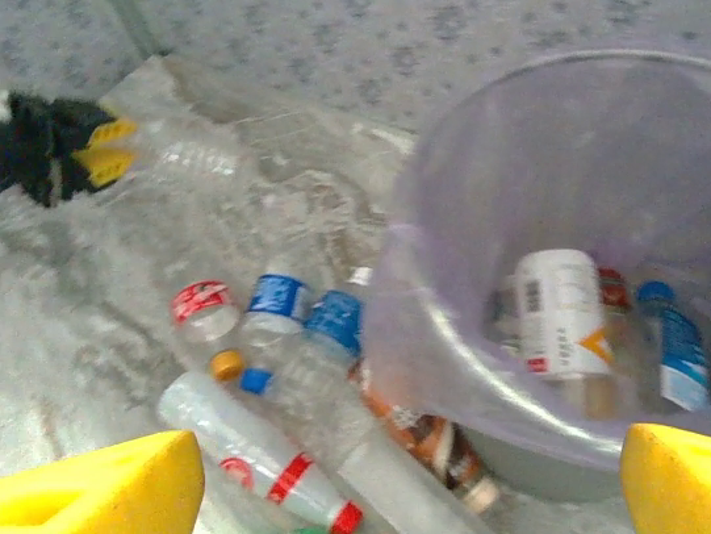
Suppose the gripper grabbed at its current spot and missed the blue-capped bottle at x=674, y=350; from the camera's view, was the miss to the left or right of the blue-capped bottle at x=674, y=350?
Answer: left
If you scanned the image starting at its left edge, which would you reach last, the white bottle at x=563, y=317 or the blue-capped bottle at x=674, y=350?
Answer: the blue-capped bottle
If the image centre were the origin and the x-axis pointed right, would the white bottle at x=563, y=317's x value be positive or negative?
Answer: positive
